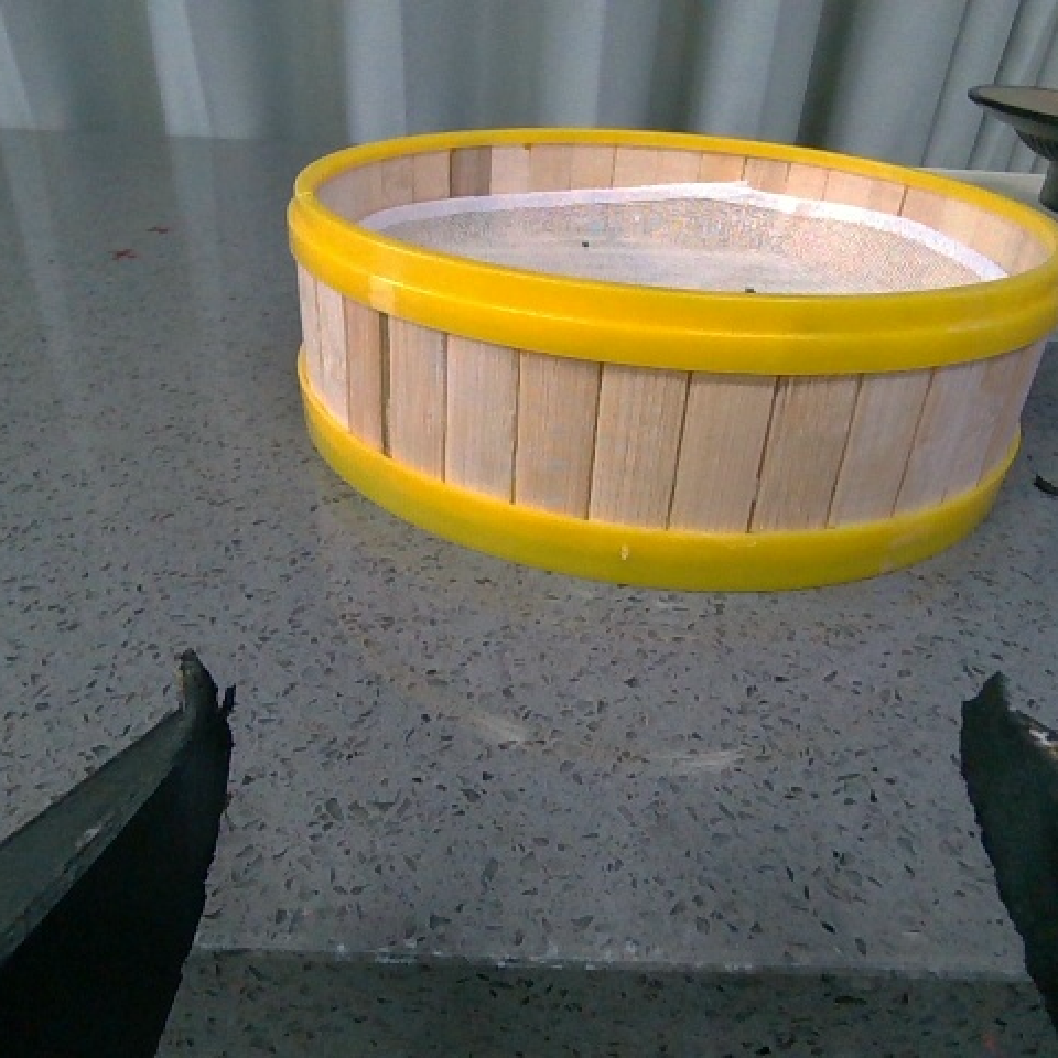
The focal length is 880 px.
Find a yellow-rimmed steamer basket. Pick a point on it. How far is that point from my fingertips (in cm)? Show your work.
Where the fingertips would meet: at (585, 727), depth ≈ 10.2 cm
Yellow-rimmed steamer basket: at (589, 428), depth ≈ 18.3 cm
Forward = object depth - fingertip depth = 18.3 - 10.2 = 8.1 cm
Right of the fingertips ≈ 0.8 cm
Down from the fingertips ≈ -4.5 cm
Distance = sqrt(forward^2 + right^2 + down^2) = sqrt(8.1^2 + 0.8^2 + (-4.5)^2) = 9.3 cm
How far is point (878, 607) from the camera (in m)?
0.197
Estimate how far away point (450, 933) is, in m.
0.126
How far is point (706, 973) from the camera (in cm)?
12.4
